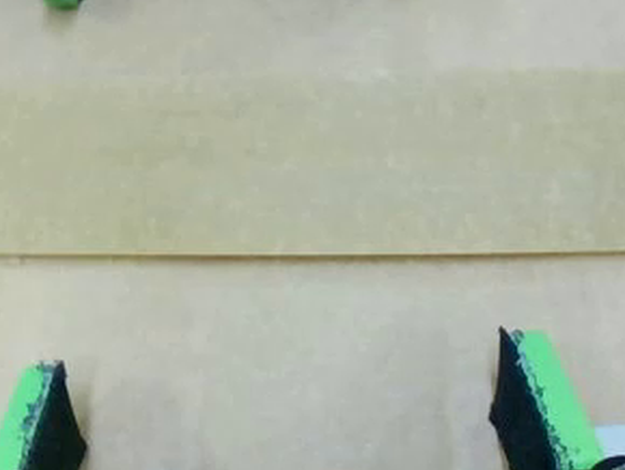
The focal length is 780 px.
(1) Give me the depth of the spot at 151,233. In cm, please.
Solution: Maybe 17.5 centimeters.
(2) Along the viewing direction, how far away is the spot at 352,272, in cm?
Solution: The camera is 16.9 centimeters from the spot at 352,272.
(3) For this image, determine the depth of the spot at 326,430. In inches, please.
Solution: Looks like 6.2 inches.
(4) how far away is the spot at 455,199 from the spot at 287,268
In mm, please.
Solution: Just about 41 millimeters.
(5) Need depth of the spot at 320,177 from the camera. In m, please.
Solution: Approximately 0.178 meters.
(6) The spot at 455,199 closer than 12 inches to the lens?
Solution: yep
